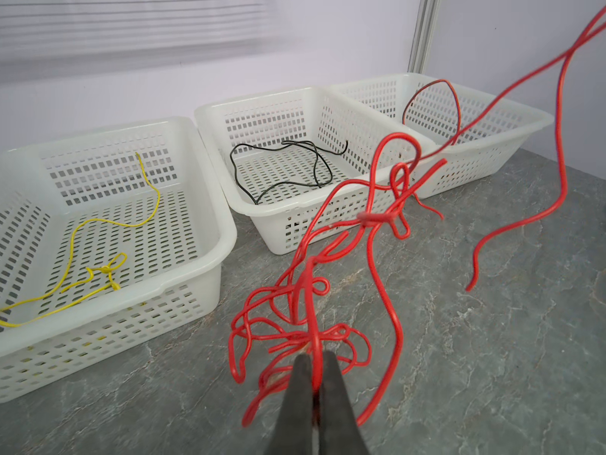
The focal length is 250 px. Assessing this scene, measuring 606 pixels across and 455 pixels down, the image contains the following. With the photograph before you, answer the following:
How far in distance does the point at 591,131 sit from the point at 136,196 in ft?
2.839

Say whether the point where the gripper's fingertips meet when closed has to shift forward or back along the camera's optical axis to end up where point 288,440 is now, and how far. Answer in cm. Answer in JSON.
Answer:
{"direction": "back", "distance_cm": 3.5}

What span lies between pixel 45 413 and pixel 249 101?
474 mm

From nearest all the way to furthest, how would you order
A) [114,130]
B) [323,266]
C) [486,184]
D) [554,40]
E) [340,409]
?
1. [340,409]
2. [323,266]
3. [114,130]
4. [486,184]
5. [554,40]

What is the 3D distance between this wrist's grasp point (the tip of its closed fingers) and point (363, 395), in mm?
162

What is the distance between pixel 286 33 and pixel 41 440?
665 mm

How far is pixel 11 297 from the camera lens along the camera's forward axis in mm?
284

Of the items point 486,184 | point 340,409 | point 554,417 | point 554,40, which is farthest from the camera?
point 554,40

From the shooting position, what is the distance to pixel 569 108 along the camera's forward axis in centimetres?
50.8

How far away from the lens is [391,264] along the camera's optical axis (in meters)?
0.324

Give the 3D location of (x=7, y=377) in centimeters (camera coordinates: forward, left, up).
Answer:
(19.8, 22.0, -10.4)

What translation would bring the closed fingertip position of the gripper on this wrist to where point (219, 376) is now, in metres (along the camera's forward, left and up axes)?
(0.144, 0.078, -0.078)

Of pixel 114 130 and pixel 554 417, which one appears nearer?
pixel 554 417

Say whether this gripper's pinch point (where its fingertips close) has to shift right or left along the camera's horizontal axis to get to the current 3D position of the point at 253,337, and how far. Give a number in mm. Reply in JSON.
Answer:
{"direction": "left", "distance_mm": 50}

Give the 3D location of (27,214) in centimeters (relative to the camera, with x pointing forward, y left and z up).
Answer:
(35.5, 37.1, 1.7)

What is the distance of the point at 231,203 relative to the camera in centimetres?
25.2

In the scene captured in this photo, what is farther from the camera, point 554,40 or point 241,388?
point 554,40

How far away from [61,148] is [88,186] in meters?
0.058

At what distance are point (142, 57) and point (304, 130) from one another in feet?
1.036

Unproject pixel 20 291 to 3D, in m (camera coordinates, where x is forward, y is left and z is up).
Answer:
(0.295, 0.315, -0.067)

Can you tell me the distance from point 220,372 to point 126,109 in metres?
0.475

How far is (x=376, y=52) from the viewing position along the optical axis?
67.6cm

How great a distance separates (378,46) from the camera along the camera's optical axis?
0.669m

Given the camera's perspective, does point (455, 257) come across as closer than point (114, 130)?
Yes

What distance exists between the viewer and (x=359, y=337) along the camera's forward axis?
259mm

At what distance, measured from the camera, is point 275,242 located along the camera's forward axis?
30.6 cm

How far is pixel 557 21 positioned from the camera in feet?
1.588
